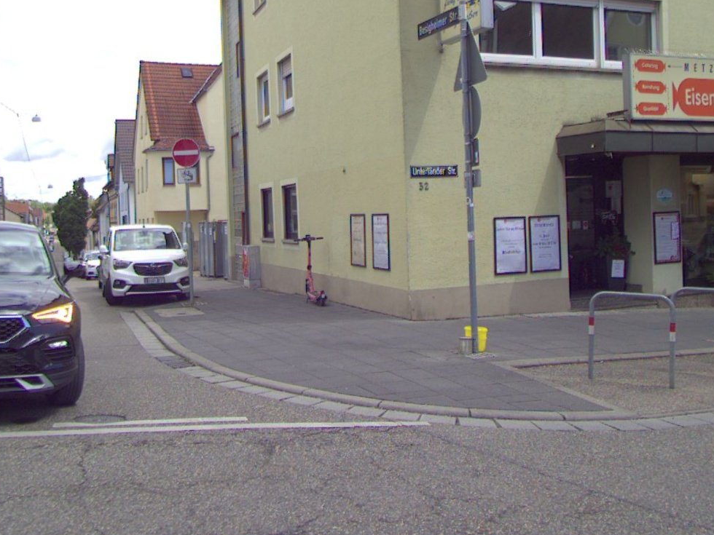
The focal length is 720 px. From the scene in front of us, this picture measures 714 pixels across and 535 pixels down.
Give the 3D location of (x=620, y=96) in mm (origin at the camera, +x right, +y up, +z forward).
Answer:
(4116, 2609, 11824)

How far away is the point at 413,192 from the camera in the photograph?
11049 mm

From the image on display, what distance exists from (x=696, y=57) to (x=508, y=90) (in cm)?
319

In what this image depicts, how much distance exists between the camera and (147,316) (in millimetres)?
11319

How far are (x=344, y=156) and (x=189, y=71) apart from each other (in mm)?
29951

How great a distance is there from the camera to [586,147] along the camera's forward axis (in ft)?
38.0

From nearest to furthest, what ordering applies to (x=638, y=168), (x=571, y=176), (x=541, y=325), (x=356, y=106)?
(x=541, y=325) < (x=356, y=106) < (x=638, y=168) < (x=571, y=176)

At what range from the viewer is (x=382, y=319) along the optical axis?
1028cm

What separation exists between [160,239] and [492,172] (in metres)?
7.19

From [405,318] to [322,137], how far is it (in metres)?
4.90

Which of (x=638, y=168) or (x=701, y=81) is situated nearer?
(x=701, y=81)

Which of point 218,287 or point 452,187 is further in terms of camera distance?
point 218,287

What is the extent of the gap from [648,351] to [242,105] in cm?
1309

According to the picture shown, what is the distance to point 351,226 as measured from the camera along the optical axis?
12.8 meters

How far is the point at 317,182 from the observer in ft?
46.7

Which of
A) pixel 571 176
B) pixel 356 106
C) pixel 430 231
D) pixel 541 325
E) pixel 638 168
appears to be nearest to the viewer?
pixel 541 325

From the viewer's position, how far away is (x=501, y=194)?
11.8 meters

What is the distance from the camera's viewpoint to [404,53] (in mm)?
10833

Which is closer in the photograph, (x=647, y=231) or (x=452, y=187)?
(x=452, y=187)

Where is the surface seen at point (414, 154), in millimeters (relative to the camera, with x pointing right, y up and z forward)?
(859, 1648, 11034)

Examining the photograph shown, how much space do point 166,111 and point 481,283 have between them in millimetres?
29113

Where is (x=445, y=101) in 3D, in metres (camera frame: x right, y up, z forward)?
(1.35, 2.47, 11.24)

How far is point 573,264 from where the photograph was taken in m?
15.5
